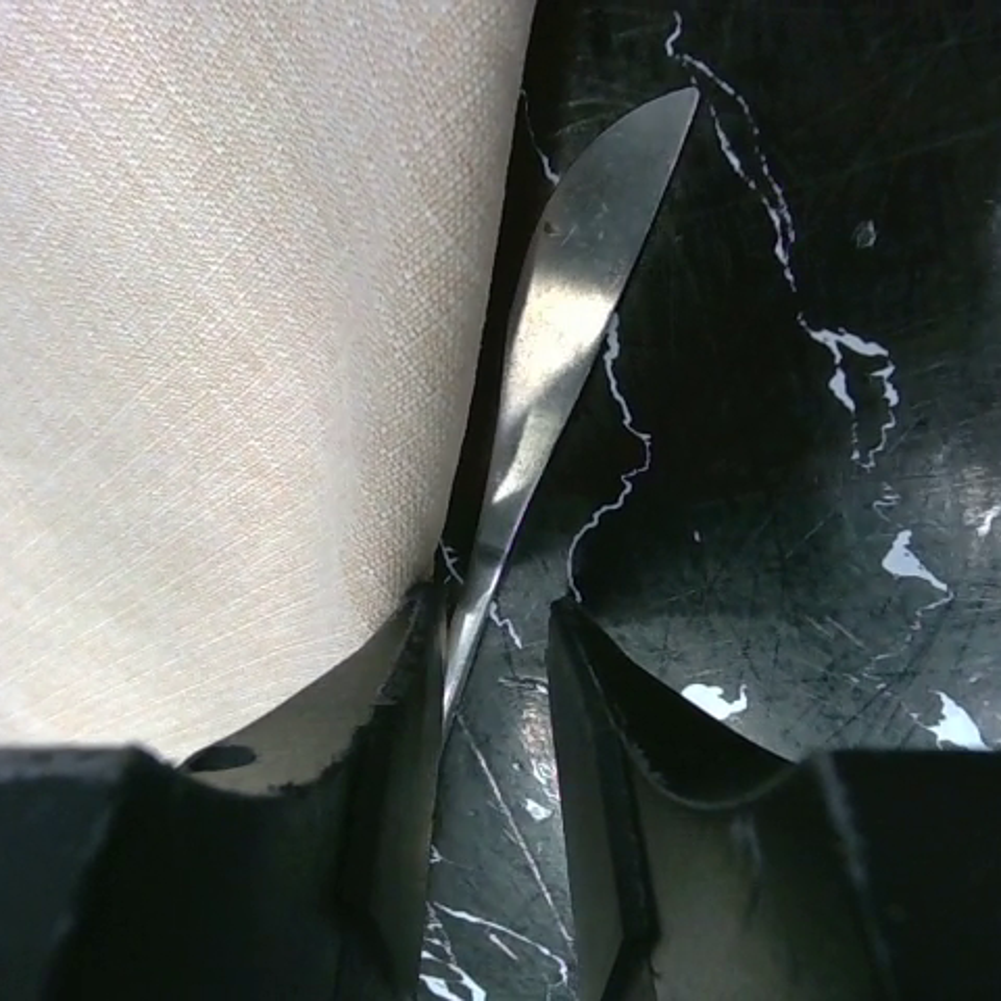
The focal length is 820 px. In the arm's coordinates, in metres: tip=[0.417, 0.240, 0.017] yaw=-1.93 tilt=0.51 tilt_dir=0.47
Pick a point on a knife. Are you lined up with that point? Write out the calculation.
Knife: pixel (601, 209)
Where the gripper would land: (503, 596)
Error right in the picture ≈ 0.016 m
Error up in the picture ≈ 0.071 m
Picture right, in the arm's axes = (cos(yaw), sin(yaw)) = (cos(-1.93), sin(-1.93)) = (-0.352, -0.936)
Picture up, in the arm's axes = (-sin(yaw), cos(yaw)) = (0.936, -0.352)
Move = error right × picture right + error up × picture up = 0.016 × (-0.352, -0.936) + 0.071 × (0.936, -0.352) = (0.061, -0.040) m
Goal = tip + move = (0.417, 0.240) + (0.061, -0.040) = (0.478, 0.200) m
Length of the move = √(0.061² + (-0.040)²) = 0.073 m
Lined up (within 0.02 m)? 0.073 ≥ 0.02, so no
